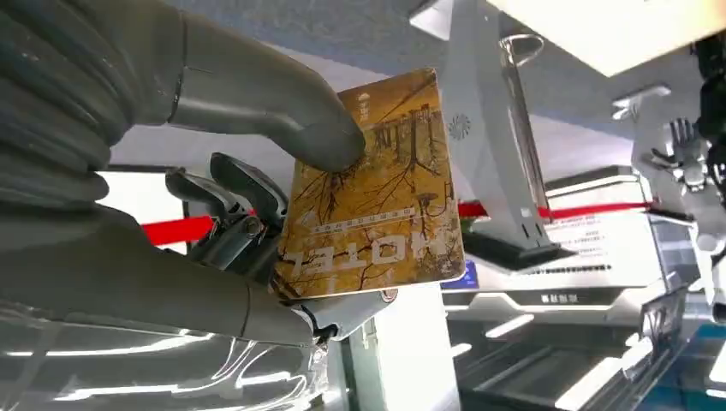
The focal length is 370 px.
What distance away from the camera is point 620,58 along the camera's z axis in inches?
16.77

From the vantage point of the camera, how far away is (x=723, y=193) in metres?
1.47

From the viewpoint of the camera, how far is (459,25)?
4.830 feet

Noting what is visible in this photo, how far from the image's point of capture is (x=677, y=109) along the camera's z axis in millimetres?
2865

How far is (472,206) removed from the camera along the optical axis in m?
1.32

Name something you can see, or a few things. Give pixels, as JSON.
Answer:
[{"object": "golden-brown hotel card", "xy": [373, 193]}]

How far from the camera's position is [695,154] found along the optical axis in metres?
1.47
